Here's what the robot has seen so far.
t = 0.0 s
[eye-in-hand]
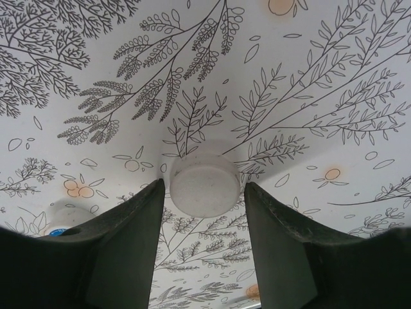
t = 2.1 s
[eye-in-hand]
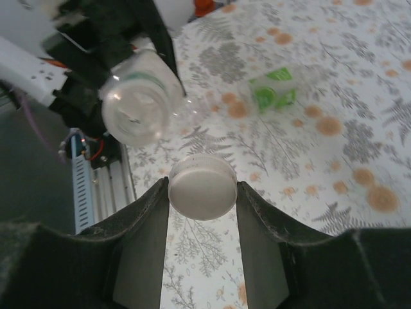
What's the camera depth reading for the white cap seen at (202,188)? approx. 0.135 m
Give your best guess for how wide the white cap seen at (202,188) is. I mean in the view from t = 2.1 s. approx. 0.036 m
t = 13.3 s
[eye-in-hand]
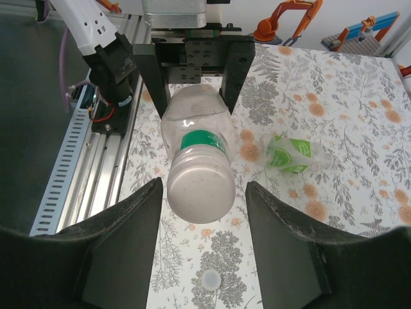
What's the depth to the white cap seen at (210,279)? approx. 0.415 m
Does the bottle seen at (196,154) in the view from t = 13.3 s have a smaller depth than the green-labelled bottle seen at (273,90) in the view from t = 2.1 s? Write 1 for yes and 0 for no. 1
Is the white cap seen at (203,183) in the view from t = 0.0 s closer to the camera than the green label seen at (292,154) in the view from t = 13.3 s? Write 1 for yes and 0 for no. 1
